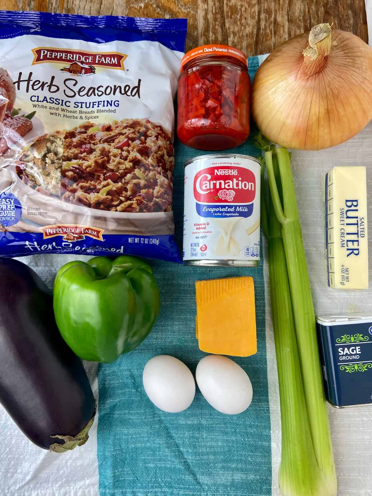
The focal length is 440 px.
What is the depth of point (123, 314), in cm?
38.9
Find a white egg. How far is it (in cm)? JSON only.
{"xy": [224, 384], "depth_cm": 41.2}
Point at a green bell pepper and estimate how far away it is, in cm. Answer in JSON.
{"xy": [105, 305], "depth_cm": 38.2}
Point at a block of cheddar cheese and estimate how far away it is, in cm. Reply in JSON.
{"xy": [227, 316], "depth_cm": 42.8}
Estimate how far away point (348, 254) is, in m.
0.44
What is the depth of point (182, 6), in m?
0.48
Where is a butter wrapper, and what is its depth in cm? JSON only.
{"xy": [346, 228], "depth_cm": 44.0}
